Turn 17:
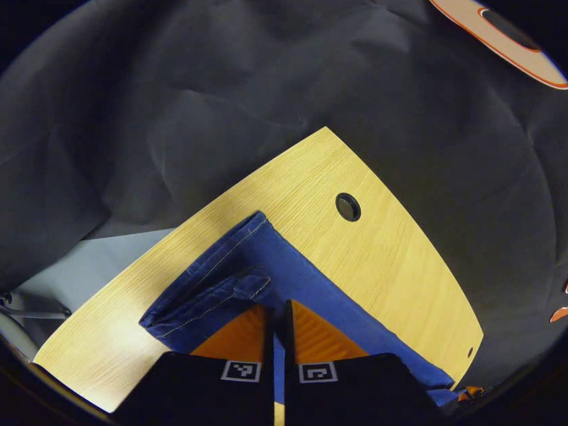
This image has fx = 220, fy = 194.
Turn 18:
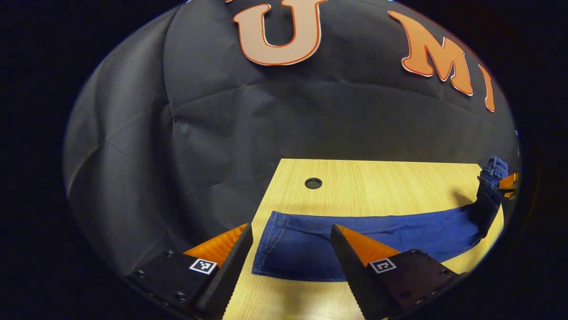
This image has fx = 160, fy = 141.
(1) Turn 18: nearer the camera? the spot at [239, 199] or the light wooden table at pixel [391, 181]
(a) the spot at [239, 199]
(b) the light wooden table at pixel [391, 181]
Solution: (b)
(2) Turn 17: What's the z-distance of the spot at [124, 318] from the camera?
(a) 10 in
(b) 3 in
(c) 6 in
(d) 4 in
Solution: (c)
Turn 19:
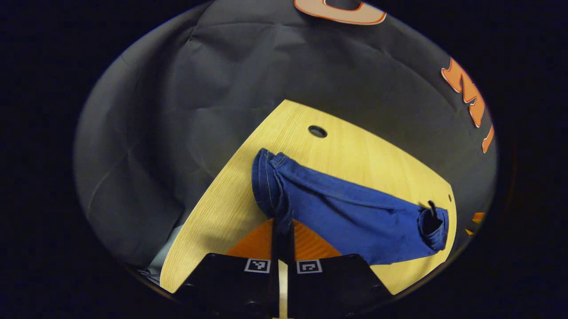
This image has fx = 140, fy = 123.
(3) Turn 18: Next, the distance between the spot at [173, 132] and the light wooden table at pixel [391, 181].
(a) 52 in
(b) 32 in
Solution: (b)
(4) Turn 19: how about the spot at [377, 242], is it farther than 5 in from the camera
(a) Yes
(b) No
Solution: (a)
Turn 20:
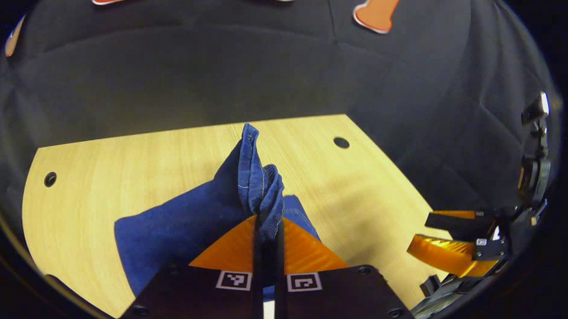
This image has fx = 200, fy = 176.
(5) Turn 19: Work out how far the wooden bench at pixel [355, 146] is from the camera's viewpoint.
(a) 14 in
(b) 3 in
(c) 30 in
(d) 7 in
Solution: (a)
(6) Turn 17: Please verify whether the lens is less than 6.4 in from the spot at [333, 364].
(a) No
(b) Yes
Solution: (b)
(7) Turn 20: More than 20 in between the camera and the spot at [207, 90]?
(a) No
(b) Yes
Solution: (a)
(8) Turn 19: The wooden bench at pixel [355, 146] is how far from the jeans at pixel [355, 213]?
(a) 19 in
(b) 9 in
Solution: (b)
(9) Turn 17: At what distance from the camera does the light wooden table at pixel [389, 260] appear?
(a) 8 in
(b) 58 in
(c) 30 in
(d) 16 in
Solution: (d)
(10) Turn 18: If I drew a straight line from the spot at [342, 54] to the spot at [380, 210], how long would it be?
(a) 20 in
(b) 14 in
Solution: (a)
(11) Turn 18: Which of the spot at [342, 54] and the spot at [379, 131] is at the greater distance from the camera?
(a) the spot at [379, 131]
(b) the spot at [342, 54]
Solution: (a)
